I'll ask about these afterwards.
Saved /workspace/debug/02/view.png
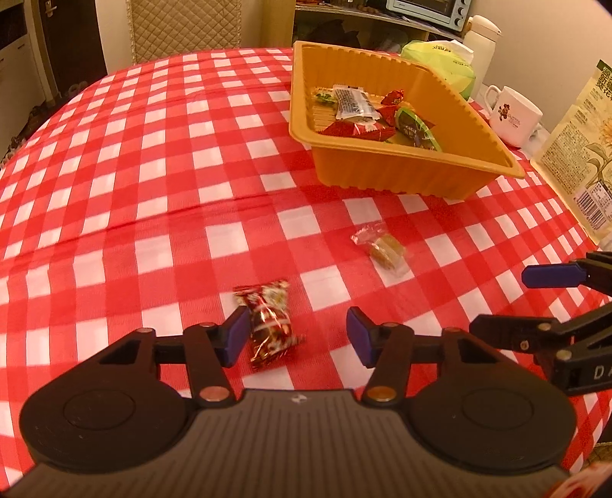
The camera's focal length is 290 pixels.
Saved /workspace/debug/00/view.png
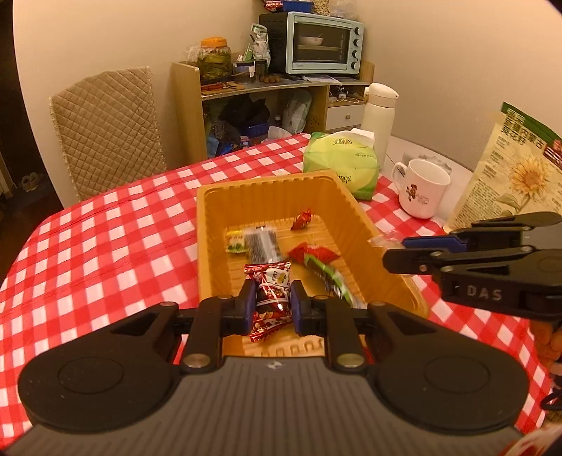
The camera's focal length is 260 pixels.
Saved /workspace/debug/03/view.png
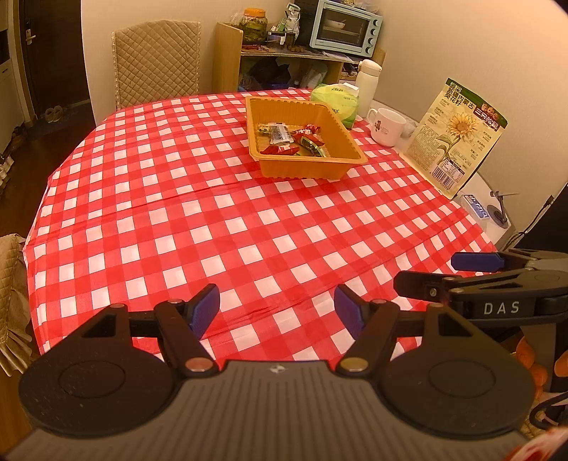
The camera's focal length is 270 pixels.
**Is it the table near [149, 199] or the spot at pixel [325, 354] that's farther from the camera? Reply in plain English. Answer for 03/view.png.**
I'd go with the table near [149, 199].

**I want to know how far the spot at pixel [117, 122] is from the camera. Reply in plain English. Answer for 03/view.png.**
That's 571 mm.

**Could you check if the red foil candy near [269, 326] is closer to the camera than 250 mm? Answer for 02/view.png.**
yes

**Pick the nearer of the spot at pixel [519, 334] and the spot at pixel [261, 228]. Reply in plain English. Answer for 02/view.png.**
The spot at pixel [519, 334] is in front.

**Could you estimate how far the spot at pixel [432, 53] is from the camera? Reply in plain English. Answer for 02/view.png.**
It's roughly 364 mm from the lens.

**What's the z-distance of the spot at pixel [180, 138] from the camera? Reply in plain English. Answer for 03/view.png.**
Its depth is about 546 mm.

